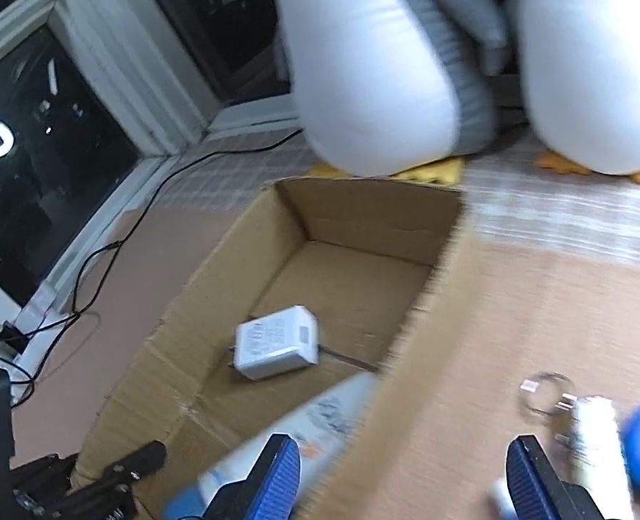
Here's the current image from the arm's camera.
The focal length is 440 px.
the spot at pixel [557, 413] depth (centimeters) = 18.5
the spot at pixel [521, 244] depth (centimeters) = 26.8
the spot at pixel [615, 328] depth (centimeters) = 19.8
